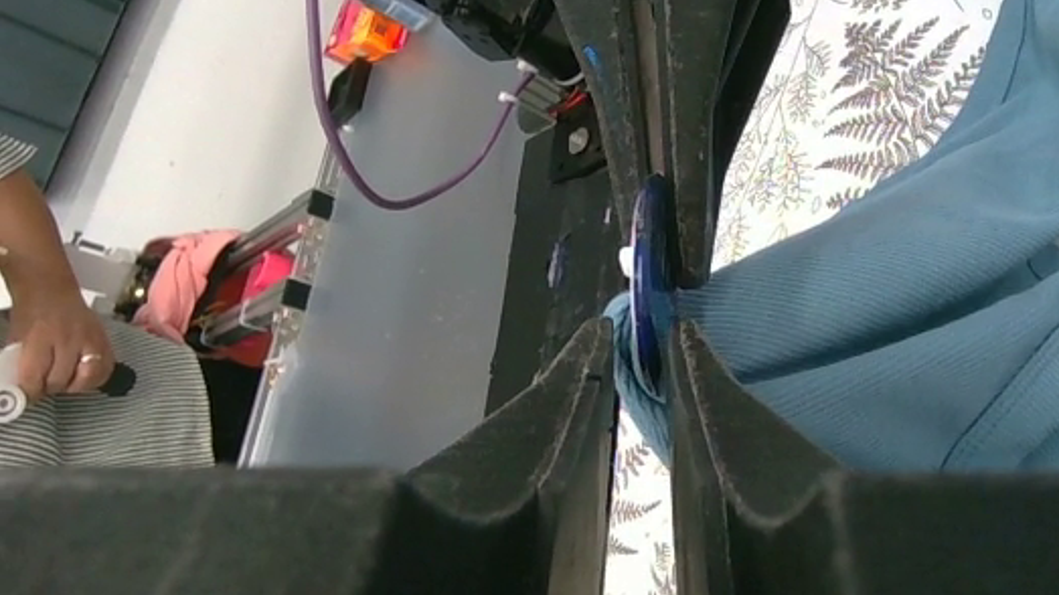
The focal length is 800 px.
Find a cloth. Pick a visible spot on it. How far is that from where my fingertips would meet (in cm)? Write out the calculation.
Where the fingertips would meet: at (639, 334), depth ~ 14.9 cm
Cloth: at (181, 282), depth ~ 100.2 cm
Ahead = object depth - fingertip depth = 100.2 - 14.9 = 85.3 cm
Right of the fingertips ~ -59.0 cm
Down from the fingertips ~ 4.5 cm
Total distance = sqrt(ahead**2 + right**2 + down**2) = sqrt(85.3**2 + (-59.0)**2 + 4.5**2) = 103.8 cm
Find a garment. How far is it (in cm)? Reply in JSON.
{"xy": [926, 365], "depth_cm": 19.9}
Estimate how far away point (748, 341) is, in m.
0.18
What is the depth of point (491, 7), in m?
0.49
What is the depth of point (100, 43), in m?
2.11
